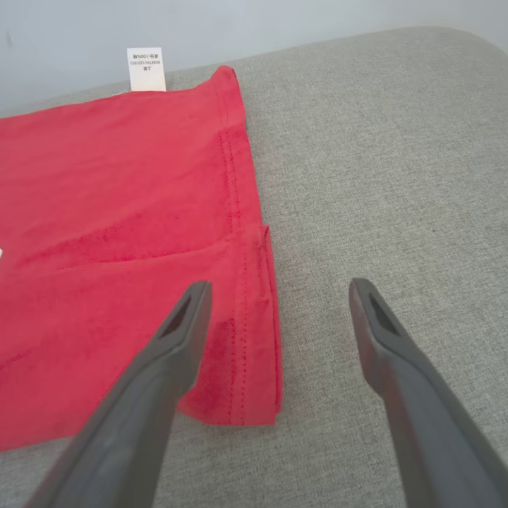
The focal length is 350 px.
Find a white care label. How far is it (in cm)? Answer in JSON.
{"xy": [145, 57], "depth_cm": 25.2}
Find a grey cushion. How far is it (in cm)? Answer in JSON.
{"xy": [446, 191], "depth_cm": 20.1}
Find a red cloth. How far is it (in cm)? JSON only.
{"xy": [101, 188], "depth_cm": 20.5}
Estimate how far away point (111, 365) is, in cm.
14.8
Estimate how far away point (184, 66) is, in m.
0.42
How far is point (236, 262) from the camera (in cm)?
16.8
